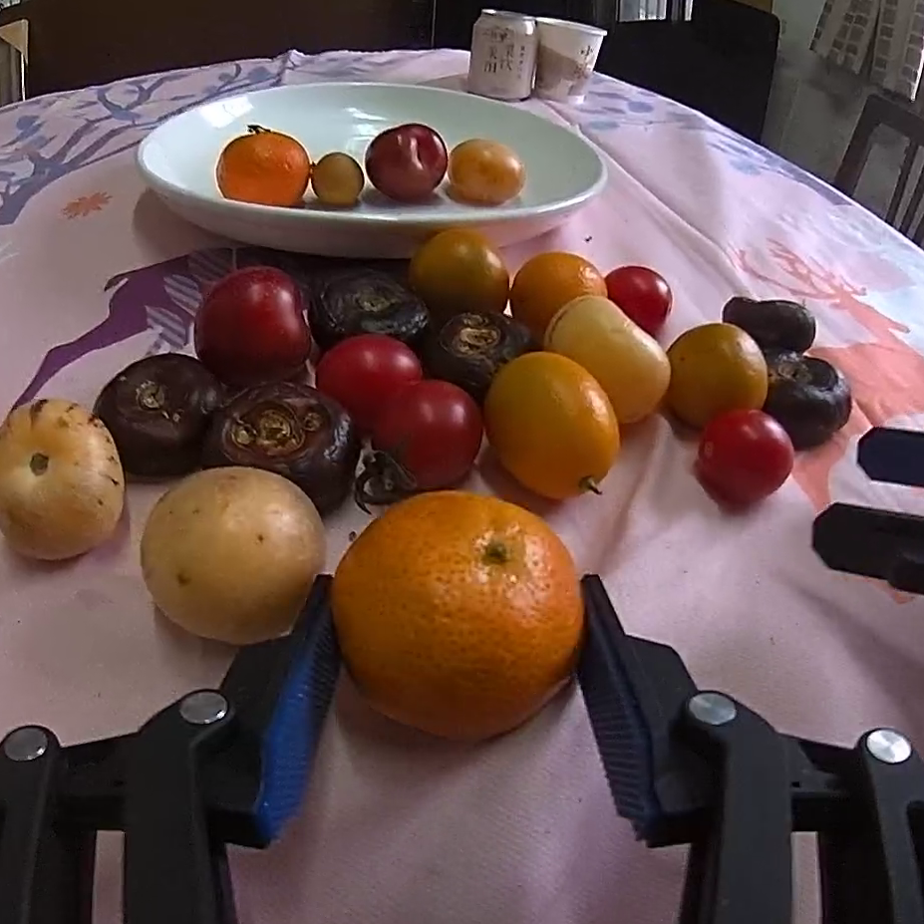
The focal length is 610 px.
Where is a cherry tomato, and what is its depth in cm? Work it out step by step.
Pixel: (639, 290)
Edge pixels: (617, 268), (666, 318)
Span in the image = √((666 − 617)² + (318 − 268)²) = 70 px
Real span ≈ 2.8 cm
Depth = focal length × real span ÷ span in the image = 610 × 2.8 ÷ 70 = 24.4 cm
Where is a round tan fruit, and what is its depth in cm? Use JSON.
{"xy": [57, 492], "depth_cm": 12.4}
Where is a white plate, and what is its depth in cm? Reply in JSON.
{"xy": [323, 115], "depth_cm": 37.8}
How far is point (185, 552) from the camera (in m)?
0.109
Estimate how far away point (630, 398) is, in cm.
17.9
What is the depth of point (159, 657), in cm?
12.3
